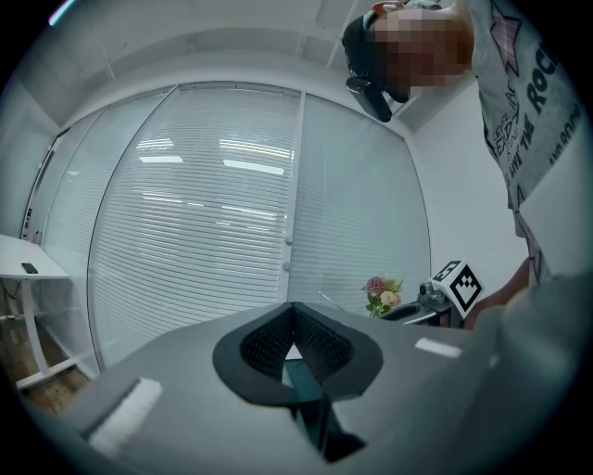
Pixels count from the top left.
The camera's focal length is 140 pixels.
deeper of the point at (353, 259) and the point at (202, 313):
point at (353, 259)
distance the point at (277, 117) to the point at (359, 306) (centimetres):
118.5
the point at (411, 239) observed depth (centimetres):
77.6
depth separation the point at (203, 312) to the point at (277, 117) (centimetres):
24.7
